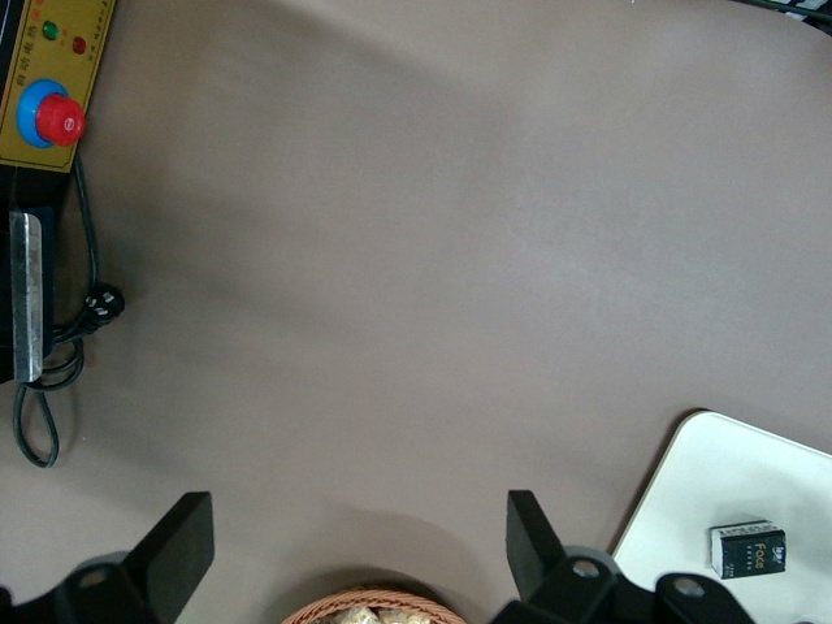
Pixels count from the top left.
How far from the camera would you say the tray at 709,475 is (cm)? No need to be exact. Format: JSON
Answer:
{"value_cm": 54}
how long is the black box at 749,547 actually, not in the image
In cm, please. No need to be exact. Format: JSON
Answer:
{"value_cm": 8}
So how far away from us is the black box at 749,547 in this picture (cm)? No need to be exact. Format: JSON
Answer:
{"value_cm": 53}
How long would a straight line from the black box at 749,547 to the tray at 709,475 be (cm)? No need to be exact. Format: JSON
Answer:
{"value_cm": 8}
